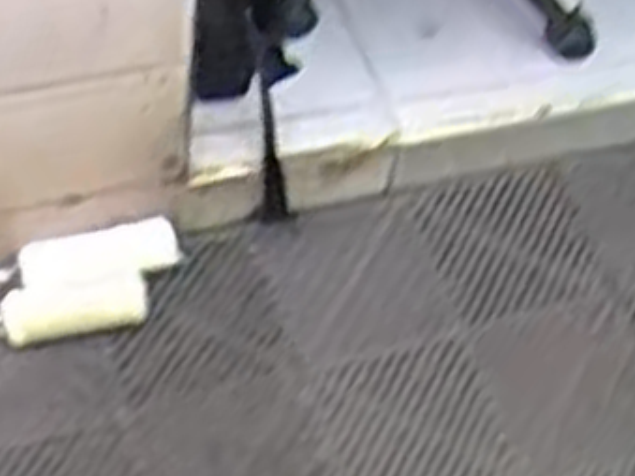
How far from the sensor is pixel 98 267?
5.645ft

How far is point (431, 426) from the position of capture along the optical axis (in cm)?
171.4

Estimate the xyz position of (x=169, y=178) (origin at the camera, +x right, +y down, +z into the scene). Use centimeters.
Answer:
(-17.5, -7.0, 176.3)

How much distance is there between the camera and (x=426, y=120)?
1.882 metres

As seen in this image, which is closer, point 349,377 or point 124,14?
point 124,14

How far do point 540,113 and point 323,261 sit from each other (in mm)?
337

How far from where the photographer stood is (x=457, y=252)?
1868 millimetres

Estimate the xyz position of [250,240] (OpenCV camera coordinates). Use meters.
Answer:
(-0.082, 0.003, 1.806)

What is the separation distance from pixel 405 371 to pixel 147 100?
17.57 inches

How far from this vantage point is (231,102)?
69.91 inches

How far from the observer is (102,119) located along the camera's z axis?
152.2cm

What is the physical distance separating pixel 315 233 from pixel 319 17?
0.336m

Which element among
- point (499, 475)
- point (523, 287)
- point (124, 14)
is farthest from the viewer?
point (523, 287)

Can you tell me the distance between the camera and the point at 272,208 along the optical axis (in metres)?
1.820

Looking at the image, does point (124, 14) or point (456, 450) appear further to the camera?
point (456, 450)

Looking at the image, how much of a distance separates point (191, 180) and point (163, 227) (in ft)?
0.238

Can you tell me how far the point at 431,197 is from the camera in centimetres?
186.7

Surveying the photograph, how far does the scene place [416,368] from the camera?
5.664 ft

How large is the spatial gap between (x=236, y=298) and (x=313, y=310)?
3.61 inches

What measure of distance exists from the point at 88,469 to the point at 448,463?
1.301 feet

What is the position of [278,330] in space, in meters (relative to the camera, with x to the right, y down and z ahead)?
(-0.046, 0.108, 1.752)

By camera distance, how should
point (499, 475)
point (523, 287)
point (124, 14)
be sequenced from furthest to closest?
point (523, 287) → point (499, 475) → point (124, 14)
